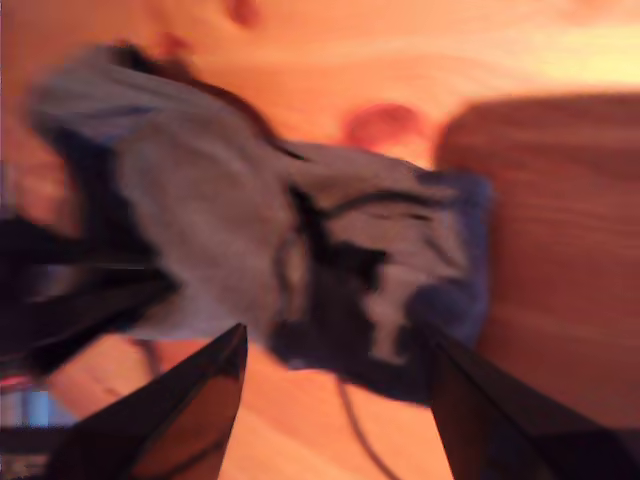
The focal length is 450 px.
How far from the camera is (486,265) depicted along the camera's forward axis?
0.17 m

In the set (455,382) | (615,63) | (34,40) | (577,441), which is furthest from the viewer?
(34,40)

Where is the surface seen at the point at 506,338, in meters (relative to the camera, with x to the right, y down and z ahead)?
(0.065, 0.035, 0.164)

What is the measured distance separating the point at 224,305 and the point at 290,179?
0.241 ft

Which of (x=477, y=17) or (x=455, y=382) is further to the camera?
(x=477, y=17)

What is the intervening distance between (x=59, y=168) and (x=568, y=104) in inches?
14.10

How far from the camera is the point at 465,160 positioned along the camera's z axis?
170 mm

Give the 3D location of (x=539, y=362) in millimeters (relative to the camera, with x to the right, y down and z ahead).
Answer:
(74, 42, 158)

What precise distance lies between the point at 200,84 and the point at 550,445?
0.804ft

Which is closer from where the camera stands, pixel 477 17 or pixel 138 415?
pixel 138 415

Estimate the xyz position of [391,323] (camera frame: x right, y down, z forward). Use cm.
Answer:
(2.7, 3.4, 18.5)

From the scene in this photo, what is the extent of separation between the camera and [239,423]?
253 millimetres

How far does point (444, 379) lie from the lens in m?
0.11

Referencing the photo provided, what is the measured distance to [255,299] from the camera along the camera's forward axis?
0.725ft

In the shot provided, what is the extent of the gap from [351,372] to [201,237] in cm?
10.5

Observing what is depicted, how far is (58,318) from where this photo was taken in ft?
0.73

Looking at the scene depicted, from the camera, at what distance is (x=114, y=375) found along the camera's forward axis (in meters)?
0.33

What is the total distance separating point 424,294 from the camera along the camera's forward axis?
175 millimetres

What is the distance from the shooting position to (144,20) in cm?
28.6

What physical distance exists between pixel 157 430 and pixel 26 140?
41.5cm

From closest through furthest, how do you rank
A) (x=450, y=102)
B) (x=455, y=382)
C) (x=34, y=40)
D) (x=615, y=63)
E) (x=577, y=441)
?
(x=577, y=441) → (x=455, y=382) → (x=615, y=63) → (x=450, y=102) → (x=34, y=40)

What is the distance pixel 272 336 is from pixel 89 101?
17.8cm

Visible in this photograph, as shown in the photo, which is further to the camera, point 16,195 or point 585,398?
point 16,195
